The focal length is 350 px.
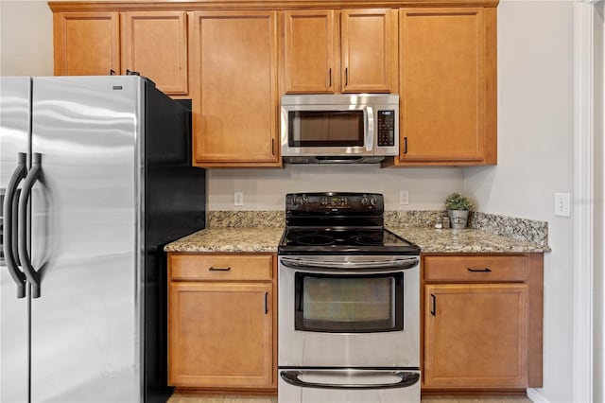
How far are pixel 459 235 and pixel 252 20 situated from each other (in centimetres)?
192

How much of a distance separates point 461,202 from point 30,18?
318 centimetres

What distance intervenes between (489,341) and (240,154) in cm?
182

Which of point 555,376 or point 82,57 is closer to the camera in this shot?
point 555,376

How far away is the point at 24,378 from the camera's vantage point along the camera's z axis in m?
1.68

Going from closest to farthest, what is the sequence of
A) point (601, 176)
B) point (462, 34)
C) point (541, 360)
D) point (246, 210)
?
point (601, 176) < point (541, 360) < point (462, 34) < point (246, 210)

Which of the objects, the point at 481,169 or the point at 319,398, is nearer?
the point at 319,398

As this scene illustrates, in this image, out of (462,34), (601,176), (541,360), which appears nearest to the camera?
(601,176)

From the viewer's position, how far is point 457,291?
1872 millimetres

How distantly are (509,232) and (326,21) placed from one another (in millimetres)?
1747

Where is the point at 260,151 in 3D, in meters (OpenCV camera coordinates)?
(-0.27, -0.32, 2.26)

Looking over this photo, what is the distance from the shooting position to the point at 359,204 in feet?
8.09

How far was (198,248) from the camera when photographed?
191 cm

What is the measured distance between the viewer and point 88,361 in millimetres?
1676

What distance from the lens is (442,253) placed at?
1.87m

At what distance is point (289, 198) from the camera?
8.15 ft

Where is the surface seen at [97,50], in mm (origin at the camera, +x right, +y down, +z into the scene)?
(-1321, -973, 2232)

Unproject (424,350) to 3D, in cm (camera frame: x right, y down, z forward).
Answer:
(67, 81, 188)

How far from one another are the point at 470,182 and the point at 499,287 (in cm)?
94

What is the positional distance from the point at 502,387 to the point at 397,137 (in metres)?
1.53

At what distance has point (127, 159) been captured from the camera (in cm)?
164

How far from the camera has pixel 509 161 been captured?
83.2 inches

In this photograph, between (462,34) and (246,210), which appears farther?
(246,210)
